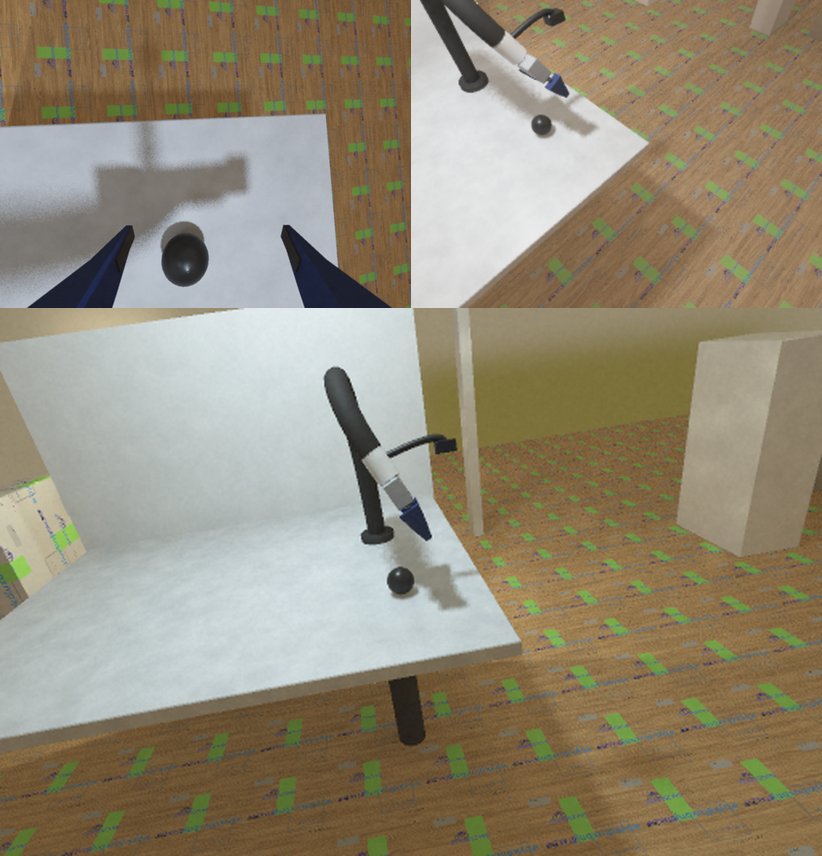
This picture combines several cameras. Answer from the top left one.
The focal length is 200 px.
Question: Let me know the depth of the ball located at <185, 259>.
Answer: 20.9 cm.

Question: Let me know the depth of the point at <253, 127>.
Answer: 28.6 cm.

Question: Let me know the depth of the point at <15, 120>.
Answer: 84.2 cm.

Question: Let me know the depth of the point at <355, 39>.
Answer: 121.7 cm.

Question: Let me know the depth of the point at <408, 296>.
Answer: 126.3 cm.

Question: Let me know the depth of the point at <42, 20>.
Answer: 87.0 cm.

